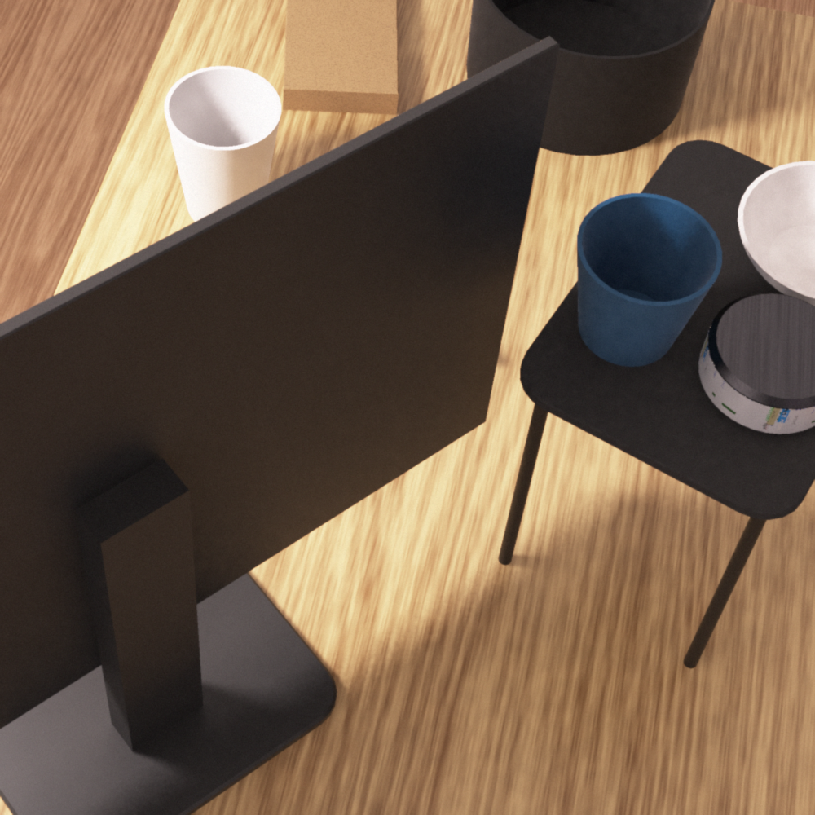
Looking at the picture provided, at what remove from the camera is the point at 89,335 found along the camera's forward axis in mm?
781

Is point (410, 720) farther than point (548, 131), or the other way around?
point (548, 131)

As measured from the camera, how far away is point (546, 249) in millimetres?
1373

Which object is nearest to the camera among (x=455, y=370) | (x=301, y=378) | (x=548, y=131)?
(x=301, y=378)

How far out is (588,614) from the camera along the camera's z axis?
3.885 feet

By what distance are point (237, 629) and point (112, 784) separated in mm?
135

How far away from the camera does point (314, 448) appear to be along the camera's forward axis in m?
1.02

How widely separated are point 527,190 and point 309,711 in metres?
0.39

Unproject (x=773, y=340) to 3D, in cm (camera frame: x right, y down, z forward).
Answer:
(21.6, -4.0, 99.2)

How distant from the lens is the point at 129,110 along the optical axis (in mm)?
2676

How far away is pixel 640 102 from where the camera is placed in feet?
4.57

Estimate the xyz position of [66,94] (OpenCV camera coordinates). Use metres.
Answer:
(-0.544, -0.500, 2.686)

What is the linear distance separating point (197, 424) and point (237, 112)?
49.9 cm

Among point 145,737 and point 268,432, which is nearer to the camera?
point 268,432

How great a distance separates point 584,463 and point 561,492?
0.03 meters

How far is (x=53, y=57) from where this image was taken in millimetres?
2730

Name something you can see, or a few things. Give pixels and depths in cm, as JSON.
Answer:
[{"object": "can", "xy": [762, 363], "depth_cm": 98.2}]

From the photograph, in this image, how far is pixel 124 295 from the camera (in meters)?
0.78
